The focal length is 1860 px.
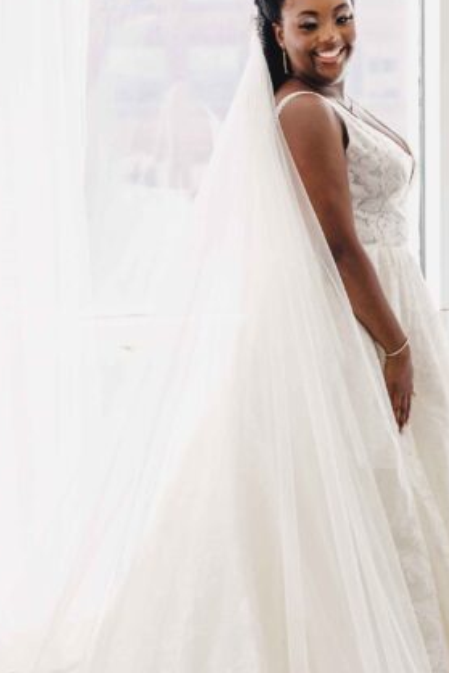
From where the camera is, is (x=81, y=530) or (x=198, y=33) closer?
(x=81, y=530)

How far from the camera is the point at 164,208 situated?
17.0 feet

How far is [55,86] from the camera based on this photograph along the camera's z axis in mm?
4850

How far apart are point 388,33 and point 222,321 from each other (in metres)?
2.11

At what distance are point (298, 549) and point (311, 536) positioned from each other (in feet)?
0.23

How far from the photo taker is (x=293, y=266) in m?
3.52

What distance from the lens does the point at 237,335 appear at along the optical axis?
3481 millimetres

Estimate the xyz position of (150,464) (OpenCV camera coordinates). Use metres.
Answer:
(-0.13, 0.23, 3.37)

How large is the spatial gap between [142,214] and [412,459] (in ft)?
5.36

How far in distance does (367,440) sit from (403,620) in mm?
487

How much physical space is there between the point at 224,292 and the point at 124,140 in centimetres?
178

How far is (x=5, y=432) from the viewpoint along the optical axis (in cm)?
484

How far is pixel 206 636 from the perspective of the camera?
3.29 metres

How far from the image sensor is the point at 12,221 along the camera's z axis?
483cm

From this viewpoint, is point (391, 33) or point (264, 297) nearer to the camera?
point (264, 297)

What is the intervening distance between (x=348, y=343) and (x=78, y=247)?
143 centimetres

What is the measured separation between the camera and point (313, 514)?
10.9ft

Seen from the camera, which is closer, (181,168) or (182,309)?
(182,309)

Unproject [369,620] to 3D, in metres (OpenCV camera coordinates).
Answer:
(0.25, 0.49, 3.17)

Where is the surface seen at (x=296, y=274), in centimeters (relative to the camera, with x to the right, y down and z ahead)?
(14, -12, 351)

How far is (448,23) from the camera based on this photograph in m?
5.28
